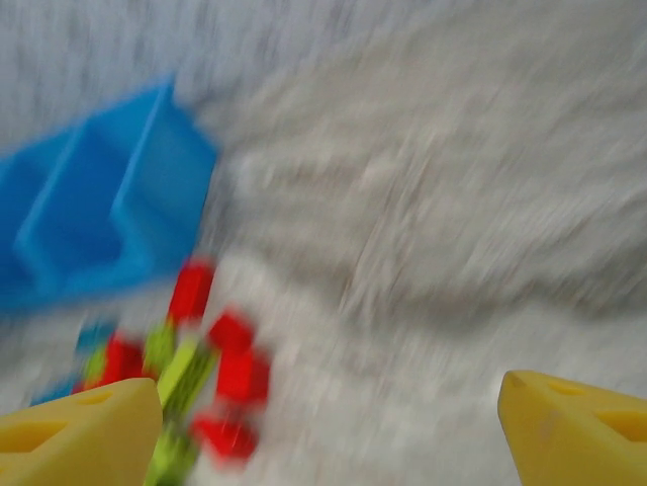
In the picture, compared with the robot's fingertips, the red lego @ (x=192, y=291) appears higher.
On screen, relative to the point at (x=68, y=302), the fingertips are lower.
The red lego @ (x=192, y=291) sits 400 mm from the camera.
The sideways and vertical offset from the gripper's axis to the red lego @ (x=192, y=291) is 134 mm to the left and 142 mm down.
